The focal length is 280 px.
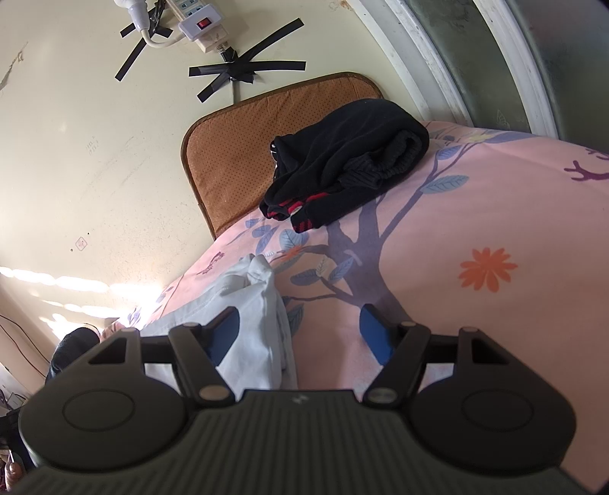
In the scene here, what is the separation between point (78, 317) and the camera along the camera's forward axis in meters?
0.574

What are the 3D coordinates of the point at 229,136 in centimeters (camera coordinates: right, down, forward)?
(-12.2, -18.8, 44.2)

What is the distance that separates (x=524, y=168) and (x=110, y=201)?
2.086 feet

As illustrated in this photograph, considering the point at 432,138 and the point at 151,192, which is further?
the point at 151,192

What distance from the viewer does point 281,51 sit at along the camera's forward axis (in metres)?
0.407

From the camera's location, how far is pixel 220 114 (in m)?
0.430

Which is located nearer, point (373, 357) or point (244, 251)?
point (373, 357)

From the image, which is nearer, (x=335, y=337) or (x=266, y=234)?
(x=335, y=337)

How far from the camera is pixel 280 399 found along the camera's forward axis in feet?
0.180

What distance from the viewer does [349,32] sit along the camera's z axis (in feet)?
1.307

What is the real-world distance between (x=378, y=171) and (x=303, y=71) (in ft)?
1.025

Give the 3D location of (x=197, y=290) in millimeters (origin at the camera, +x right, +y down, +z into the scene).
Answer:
(-146, 59, 377)

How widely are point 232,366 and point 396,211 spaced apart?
0.171 metres

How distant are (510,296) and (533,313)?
0.016m

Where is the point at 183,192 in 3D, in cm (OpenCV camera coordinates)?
(-21.9, -10.3, 49.0)

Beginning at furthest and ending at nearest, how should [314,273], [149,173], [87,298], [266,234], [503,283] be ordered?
[87,298], [149,173], [266,234], [314,273], [503,283]

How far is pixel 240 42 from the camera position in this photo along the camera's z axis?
0.391 metres

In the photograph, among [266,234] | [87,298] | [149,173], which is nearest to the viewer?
[266,234]

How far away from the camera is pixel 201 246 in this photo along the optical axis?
0.536 m

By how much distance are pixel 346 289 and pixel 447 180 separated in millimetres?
124

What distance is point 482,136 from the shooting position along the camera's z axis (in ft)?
0.724

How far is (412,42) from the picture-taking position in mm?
373

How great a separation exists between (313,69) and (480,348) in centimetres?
49.3
